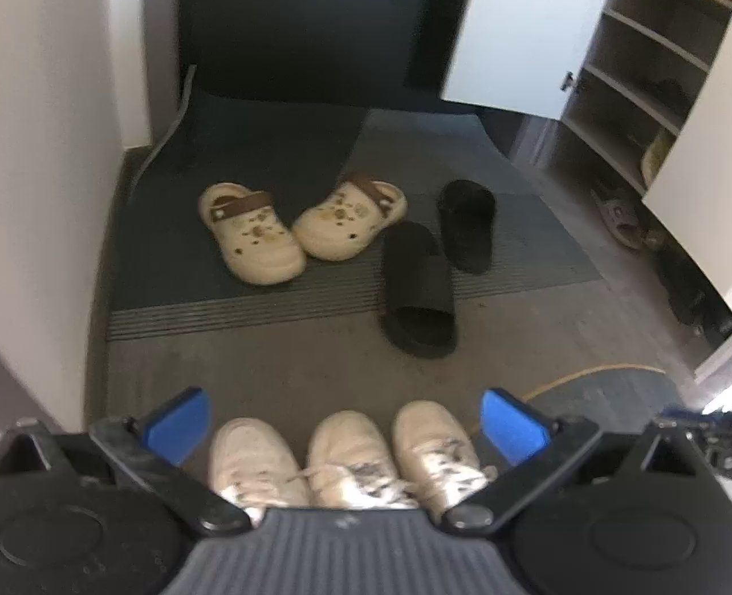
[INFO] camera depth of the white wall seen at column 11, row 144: 27 centimeters.
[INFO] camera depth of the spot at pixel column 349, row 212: 74 centimeters.
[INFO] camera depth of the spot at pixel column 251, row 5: 82 centimeters.
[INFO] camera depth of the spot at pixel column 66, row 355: 41 centimeters.
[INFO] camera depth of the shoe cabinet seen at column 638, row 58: 92 centimeters.
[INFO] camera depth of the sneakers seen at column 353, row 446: 48 centimeters.
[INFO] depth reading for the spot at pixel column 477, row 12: 78 centimeters.
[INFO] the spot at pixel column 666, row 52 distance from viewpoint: 86 centimeters.
